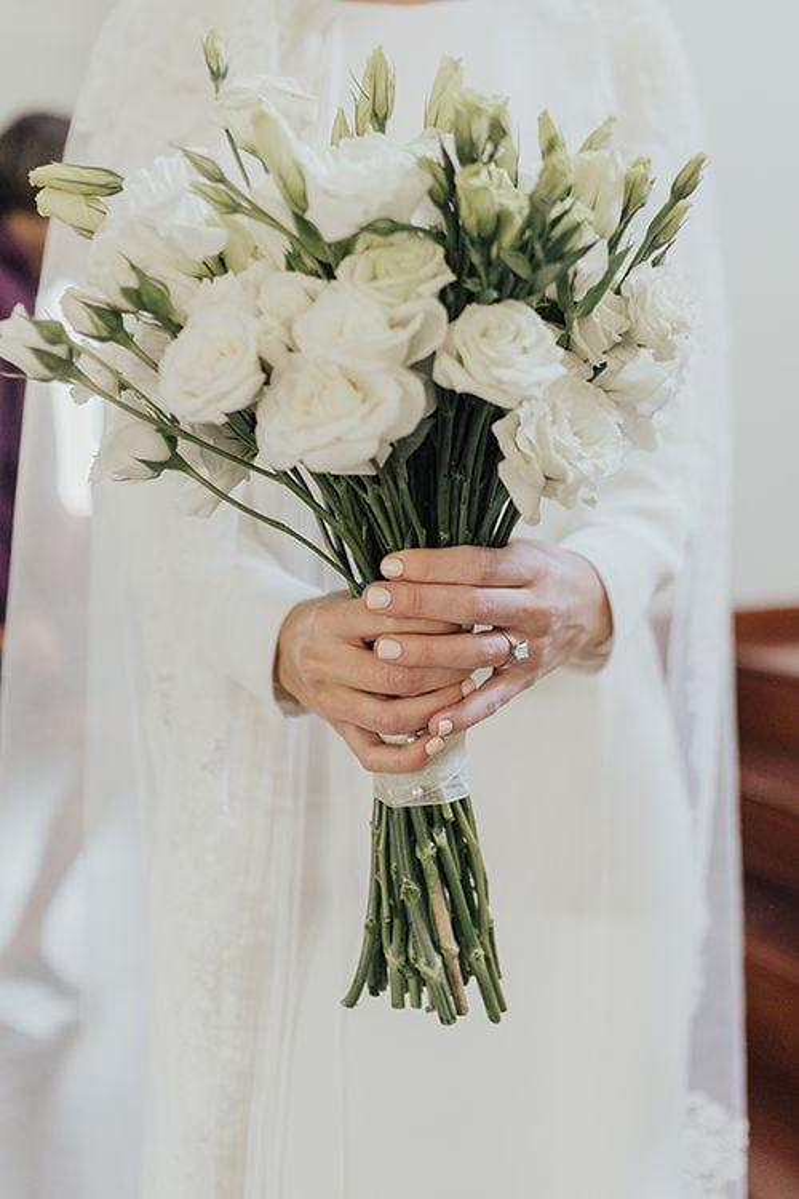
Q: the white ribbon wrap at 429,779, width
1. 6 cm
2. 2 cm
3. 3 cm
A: 1. 6 cm
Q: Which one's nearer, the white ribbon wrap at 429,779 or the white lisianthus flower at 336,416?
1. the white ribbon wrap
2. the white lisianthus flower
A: 2. the white lisianthus flower
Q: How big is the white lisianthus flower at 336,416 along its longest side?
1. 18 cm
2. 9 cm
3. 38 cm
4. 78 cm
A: 2. 9 cm
